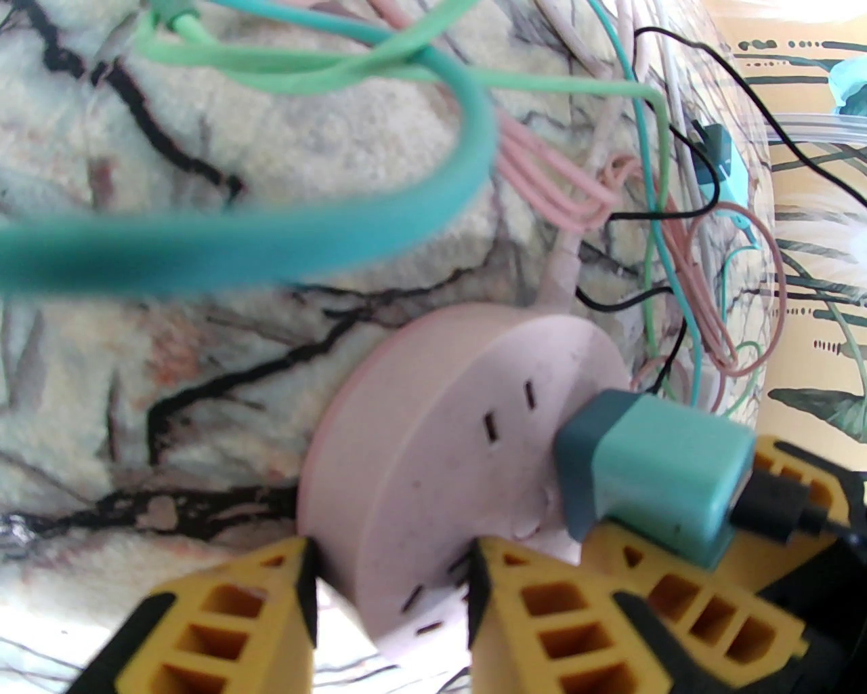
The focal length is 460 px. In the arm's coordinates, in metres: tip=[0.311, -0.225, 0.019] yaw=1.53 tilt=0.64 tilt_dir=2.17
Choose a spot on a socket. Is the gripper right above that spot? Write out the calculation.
Socket: at (420, 474)
Going straight down, the gripper lands at: (370, 542)
Offset right in the image ≈ 0.003 m
Offset up in the image ≈ 0.021 m
Image right, in the arm's axes = (cos(yaw), sin(yaw)) = (cos(1.53), sin(1.53)) = (0.041, 0.999)
Image up, in the arm's axes = (-sin(yaw), cos(yaw)) = (-0.999, 0.041)
Move = offset right * image right + offset up * image up = 0.003 * (0.041, 0.999) + 0.021 * (-0.999, 0.041) = (-0.021, 0.004) m
Goal = tip + move = (0.311, -0.225) + (-0.021, 0.004) = (0.290, -0.221) m
Distance to move = sqrt((-0.021)^2 + 0.004^2) = 0.021 m
Lined up (within 0.02 m)? 0.021 >= 0.02, so no
